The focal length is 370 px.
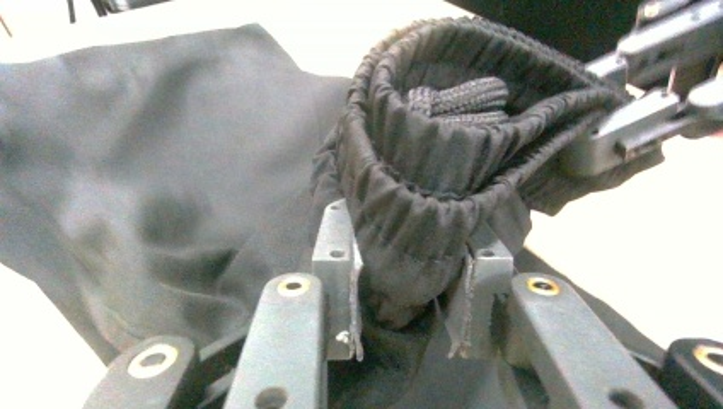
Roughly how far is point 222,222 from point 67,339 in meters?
0.09

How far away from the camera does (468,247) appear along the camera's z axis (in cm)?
7.9

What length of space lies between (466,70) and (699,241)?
27.1 cm

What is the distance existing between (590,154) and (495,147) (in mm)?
81

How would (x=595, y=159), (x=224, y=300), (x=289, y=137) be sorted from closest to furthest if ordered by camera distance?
(x=595, y=159)
(x=224, y=300)
(x=289, y=137)

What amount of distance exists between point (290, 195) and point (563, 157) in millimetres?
155

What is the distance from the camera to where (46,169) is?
21.3 centimetres

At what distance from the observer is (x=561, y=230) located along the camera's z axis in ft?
0.83

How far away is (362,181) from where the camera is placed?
0.258ft

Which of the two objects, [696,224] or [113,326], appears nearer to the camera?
[113,326]

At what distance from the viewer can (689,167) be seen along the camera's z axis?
0.32m

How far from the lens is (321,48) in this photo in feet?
1.19

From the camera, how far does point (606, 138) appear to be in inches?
5.10

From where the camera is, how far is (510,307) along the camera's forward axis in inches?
2.68

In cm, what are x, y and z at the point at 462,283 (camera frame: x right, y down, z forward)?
(2.2, 1.7, 7.9)

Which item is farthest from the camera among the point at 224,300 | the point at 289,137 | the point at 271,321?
the point at 289,137

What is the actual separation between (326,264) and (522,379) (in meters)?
0.04

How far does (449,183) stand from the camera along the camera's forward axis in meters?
0.08

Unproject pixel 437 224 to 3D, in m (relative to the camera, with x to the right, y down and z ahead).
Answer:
(0.015, 0.004, 0.074)

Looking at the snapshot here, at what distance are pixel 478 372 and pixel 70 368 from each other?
187mm

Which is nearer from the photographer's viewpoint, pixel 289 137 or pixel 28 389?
pixel 28 389

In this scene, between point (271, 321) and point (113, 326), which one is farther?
point (113, 326)

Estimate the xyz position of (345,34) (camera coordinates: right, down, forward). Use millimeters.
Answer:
(-17, -180, 390)
